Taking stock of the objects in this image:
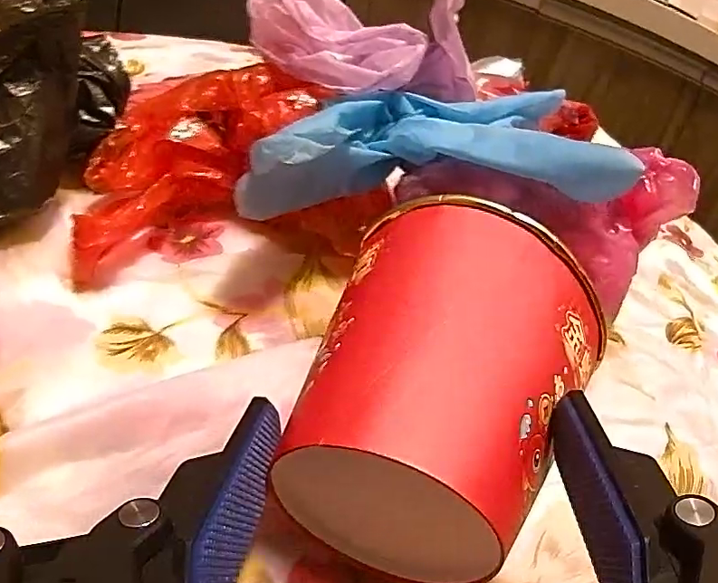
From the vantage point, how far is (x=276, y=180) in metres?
0.163

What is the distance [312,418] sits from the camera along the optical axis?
0.337 ft

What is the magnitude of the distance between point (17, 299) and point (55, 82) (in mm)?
78

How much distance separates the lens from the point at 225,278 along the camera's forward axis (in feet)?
0.640

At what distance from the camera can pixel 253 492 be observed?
0.100 metres

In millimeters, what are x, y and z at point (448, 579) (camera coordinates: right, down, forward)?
(18, 64, 108)

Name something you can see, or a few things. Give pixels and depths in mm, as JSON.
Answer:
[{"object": "tipped red cup", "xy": [453, 364], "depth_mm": 105}, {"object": "floral tablecloth", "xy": [81, 346], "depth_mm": 155}]

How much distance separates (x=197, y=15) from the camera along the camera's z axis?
0.820 metres

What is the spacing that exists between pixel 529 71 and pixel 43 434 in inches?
34.80

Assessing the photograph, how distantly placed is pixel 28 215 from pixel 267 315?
0.095 m

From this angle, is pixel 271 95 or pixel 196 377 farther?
pixel 271 95

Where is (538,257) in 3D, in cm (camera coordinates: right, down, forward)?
(4.4, -0.8, 13.2)

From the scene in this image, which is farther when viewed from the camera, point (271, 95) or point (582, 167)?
point (271, 95)

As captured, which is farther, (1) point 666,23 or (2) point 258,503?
(1) point 666,23

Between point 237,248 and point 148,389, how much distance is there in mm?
76

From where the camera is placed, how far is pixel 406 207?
14.9 cm

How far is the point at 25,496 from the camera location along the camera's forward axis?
10.5cm

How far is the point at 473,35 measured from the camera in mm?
826
